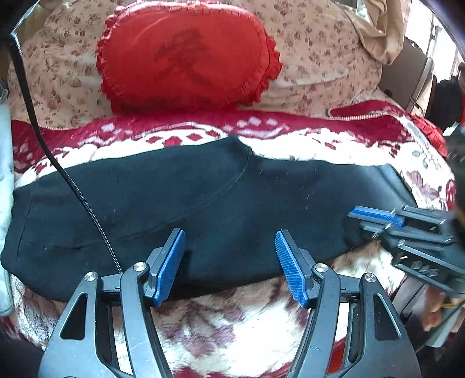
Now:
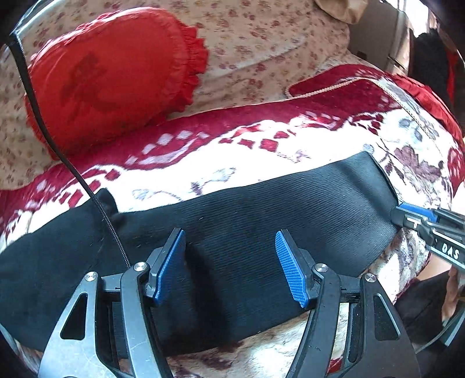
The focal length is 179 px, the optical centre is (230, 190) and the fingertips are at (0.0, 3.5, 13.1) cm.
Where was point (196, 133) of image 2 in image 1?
[280, 124]
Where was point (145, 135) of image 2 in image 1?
[233, 114]
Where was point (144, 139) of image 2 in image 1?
[234, 116]
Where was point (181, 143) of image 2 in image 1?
[271, 127]
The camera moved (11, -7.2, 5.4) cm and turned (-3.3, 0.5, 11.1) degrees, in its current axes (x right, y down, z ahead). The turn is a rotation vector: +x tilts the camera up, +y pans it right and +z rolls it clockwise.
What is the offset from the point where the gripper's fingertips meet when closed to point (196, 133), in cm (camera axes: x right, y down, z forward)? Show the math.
Same point in image 1: (280, 124)
Lens distortion: too large to triangulate
Estimated depth ≈ 24.4 cm
Right of the camera ≈ -4.9 cm
Down from the camera ≈ -8.2 cm
From the fingertips = (right, down, depth) - fingertips = (-4.9, -8.2, 24.4) - (0.0, 3.5, 13.1) = (-4.9, -11.7, 11.3) cm
Is that point where the fingertips would close? no
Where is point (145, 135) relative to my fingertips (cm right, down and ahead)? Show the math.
Same point in image 1: (233, 114)
Lens distortion: too large to triangulate
Estimated depth ≈ 25.6 cm
Right of the camera ≈ -13.7 cm
Down from the camera ≈ -8.8 cm
From the fingertips = (right, down, depth) - fingertips = (-13.7, -8.8, 25.6) - (0.0, 3.5, 13.1) = (-13.7, -12.3, 12.5) cm
Is that point where the fingertips would close? no
